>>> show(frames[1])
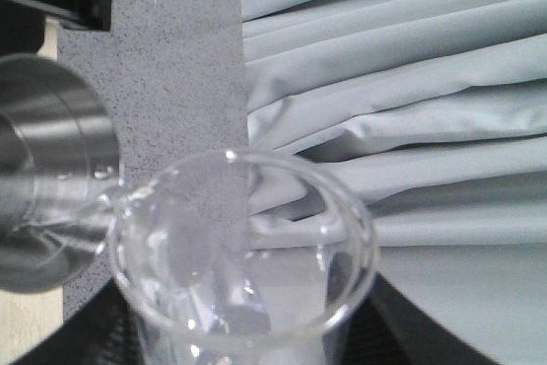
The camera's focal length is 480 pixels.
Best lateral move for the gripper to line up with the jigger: left.
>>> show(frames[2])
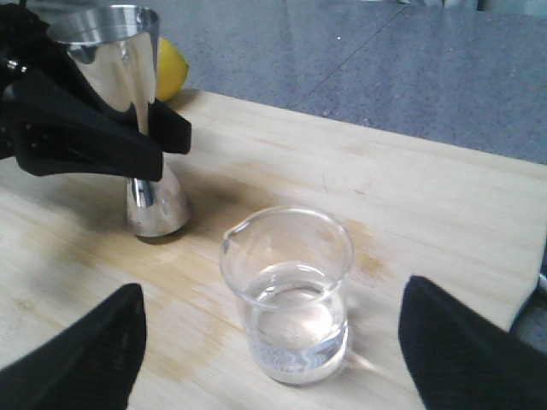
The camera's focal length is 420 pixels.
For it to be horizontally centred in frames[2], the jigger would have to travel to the right.
